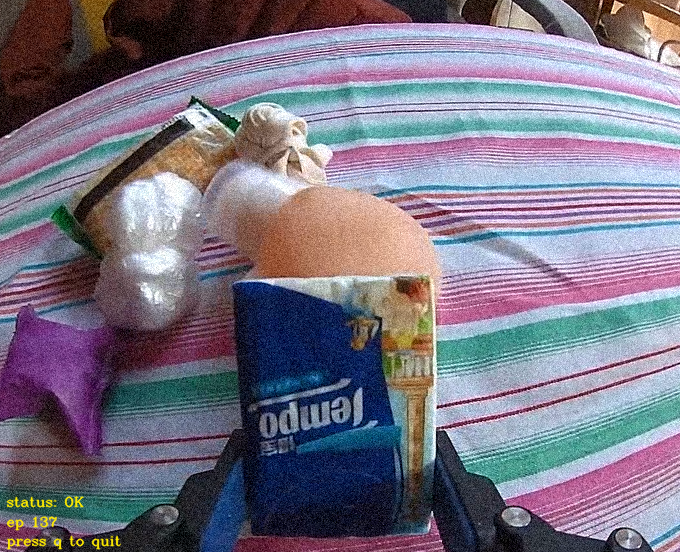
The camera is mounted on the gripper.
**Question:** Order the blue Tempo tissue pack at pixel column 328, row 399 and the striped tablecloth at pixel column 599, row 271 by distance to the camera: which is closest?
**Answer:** The blue Tempo tissue pack

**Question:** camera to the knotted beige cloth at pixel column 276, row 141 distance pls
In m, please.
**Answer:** About 0.178 m

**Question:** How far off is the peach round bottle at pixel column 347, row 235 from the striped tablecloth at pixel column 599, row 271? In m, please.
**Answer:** About 0.126 m

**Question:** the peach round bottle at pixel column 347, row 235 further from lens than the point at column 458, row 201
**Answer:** No

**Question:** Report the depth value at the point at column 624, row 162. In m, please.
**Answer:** About 0.206 m

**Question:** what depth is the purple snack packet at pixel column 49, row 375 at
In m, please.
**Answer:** About 0.119 m

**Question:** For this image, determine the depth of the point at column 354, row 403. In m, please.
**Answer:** About 0.097 m

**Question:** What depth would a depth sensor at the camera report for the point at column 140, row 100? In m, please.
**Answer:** About 0.270 m

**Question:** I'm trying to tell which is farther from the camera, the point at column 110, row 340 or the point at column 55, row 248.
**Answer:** The point at column 55, row 248

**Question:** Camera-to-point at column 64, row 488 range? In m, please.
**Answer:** About 0.120 m

